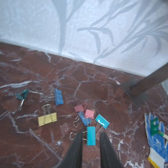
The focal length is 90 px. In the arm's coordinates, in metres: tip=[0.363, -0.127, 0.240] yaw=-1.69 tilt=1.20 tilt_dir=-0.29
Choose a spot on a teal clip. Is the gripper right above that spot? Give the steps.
Teal clip: pixel (90, 138)
Where the gripper would land: (58, 156)
Error right in the image ≈ 0.088 m
Error up in the image ≈ 0.045 m
Image right, in the arm's axes = (cos(yaw), sin(yaw)) = (cos(-1.69), sin(-1.69)) = (-0.119, -0.993)
Image up, in the arm's axes = (-sin(yaw), cos(yaw)) = (0.993, -0.119)
Move = error right × image right + error up × image up = 0.088 × (-0.119, -0.993) + 0.045 × (0.993, -0.119) = (0.034, -0.093) m
Goal = tip + move = (0.363, -0.127) + (0.034, -0.093) = (0.397, -0.220) m
Length of the move = √(0.034² + (-0.093)²) = 0.099 m
Lined up (within 0.02 m)? 0.099 ≥ 0.02, so no
